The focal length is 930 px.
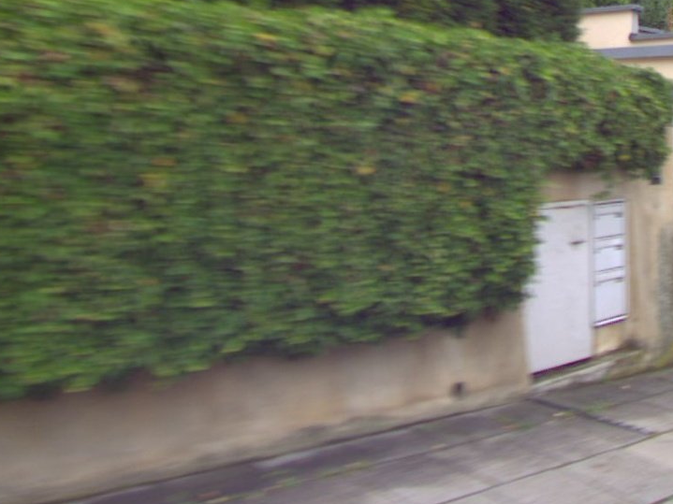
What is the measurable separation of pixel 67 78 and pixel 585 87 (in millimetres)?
3248

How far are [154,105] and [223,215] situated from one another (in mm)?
531

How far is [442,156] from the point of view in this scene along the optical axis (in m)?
4.80

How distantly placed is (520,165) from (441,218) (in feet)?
2.20

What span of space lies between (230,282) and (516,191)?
1813 millimetres

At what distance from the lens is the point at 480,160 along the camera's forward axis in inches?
197

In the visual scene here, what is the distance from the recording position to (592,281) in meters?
6.19

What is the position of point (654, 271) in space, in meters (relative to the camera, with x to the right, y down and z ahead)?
(2.30, 0.14, 6.59)

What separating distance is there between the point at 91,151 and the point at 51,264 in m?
0.44

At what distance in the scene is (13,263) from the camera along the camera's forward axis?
3.58 m

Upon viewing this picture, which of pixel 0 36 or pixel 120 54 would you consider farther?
pixel 120 54

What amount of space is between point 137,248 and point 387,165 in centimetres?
138

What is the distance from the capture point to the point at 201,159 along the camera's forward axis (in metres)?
3.98

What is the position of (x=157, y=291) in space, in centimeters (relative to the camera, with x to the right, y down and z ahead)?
(-74, 15, 394)

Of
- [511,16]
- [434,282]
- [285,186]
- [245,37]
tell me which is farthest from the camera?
[511,16]

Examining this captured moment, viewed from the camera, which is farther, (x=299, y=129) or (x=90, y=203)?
(x=299, y=129)

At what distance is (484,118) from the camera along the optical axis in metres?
5.04

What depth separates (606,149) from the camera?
5.82 m

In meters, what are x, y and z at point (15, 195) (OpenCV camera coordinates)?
(-1.19, -0.20, 3.54)

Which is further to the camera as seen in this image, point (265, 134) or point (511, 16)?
point (511, 16)

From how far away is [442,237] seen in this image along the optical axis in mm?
4833

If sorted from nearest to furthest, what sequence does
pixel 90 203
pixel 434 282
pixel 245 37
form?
pixel 90 203 → pixel 245 37 → pixel 434 282

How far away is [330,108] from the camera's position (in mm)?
4419
